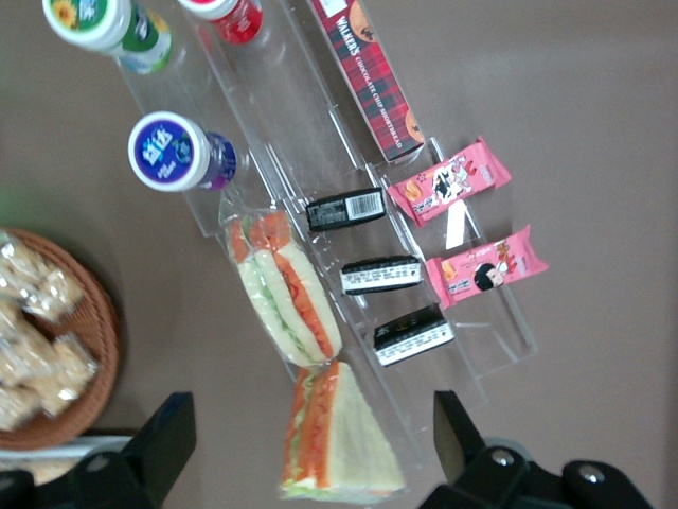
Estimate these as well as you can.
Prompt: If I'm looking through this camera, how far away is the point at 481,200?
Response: 49.8 centimetres

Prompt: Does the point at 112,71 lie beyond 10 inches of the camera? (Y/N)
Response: Y

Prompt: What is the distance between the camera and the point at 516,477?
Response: 8.8 centimetres

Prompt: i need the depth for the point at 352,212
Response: 37.0 centimetres

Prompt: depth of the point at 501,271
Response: 44.1 centimetres

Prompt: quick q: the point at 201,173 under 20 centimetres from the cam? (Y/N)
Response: N

